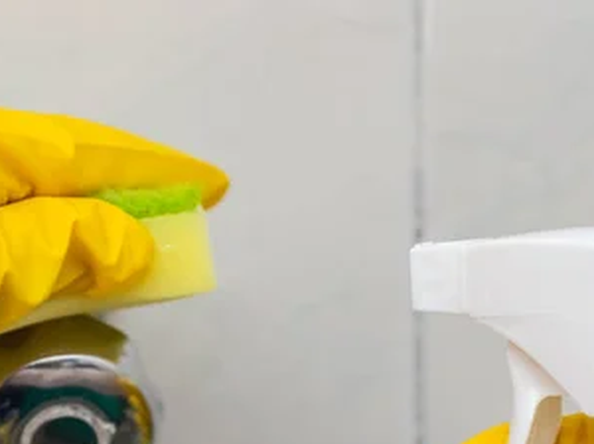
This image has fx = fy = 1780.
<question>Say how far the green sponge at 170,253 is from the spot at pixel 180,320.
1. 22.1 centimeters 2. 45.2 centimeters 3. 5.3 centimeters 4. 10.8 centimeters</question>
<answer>4. 10.8 centimeters</answer>
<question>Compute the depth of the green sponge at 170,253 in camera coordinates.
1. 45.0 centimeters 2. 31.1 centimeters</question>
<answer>1. 45.0 centimeters</answer>
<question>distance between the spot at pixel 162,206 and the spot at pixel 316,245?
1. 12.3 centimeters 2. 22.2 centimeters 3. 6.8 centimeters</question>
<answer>1. 12.3 centimeters</answer>
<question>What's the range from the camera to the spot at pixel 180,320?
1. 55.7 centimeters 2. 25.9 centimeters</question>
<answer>1. 55.7 centimeters</answer>
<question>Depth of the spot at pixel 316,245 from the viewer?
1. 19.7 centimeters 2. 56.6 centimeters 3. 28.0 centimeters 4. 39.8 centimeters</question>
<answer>2. 56.6 centimeters</answer>
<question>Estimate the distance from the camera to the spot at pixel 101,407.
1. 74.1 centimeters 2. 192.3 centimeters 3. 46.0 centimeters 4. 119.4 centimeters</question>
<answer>3. 46.0 centimeters</answer>
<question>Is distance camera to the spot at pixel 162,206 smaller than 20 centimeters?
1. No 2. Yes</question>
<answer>1. No</answer>
